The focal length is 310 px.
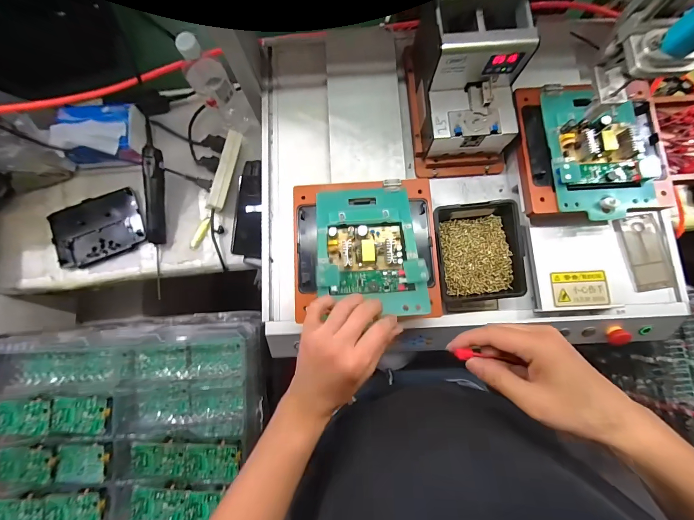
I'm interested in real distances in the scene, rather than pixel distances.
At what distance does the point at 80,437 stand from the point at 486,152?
86.2 centimetres

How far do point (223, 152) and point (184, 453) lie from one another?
56.8 centimetres

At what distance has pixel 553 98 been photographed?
45.6 cm

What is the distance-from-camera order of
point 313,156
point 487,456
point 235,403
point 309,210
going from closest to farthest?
1. point 487,456
2. point 309,210
3. point 313,156
4. point 235,403

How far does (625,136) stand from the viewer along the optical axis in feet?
1.390

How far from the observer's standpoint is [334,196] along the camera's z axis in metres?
0.424

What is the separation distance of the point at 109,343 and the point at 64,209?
308 mm

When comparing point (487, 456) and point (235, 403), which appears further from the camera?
point (235, 403)

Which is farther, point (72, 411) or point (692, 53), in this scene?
point (72, 411)

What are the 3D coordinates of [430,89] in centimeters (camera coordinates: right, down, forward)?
(12.2, -24.8, 44.8)

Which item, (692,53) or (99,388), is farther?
(99,388)

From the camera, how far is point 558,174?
432 millimetres

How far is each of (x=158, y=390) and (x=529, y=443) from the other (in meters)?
0.626

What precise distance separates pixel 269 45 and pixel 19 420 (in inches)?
32.31

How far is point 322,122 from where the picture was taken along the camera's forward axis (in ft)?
1.753

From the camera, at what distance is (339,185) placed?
0.436 m

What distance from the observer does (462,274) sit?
17.81 inches

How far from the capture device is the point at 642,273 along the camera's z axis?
47.5 centimetres

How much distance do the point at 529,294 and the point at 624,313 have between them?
0.142 m

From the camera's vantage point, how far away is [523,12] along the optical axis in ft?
1.333

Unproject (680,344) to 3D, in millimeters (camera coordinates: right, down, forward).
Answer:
(640, 161, 591)

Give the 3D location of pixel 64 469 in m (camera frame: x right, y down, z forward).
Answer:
(-0.504, 0.373, 0.552)

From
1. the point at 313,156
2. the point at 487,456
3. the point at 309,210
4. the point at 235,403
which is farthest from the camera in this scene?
the point at 235,403
